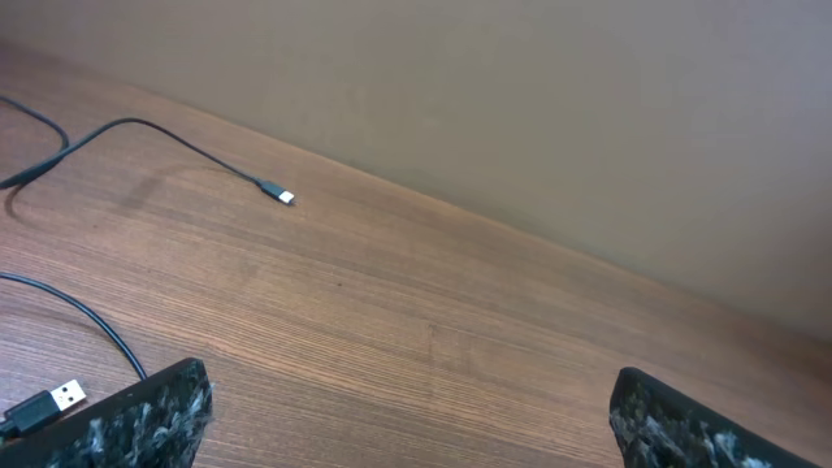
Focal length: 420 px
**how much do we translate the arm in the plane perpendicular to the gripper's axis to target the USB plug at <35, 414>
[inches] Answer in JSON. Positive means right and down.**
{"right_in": -7, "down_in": 4}

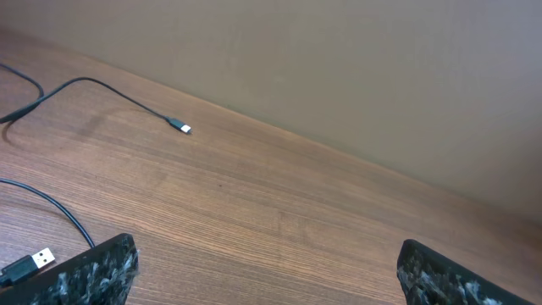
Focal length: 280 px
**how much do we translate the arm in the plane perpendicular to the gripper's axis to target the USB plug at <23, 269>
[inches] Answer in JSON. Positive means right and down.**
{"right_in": -7, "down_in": 4}

